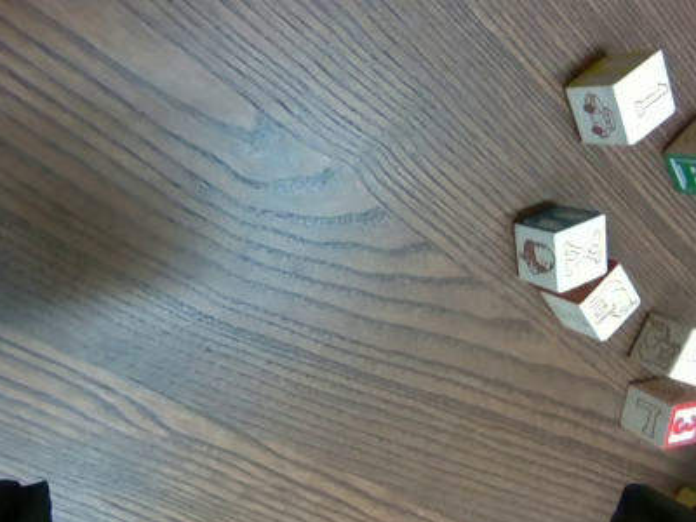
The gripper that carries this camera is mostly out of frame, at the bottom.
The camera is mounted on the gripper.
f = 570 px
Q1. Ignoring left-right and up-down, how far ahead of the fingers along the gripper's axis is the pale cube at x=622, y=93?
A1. 19.6 cm.

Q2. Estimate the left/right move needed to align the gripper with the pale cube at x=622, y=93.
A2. Right: 13.9 cm.

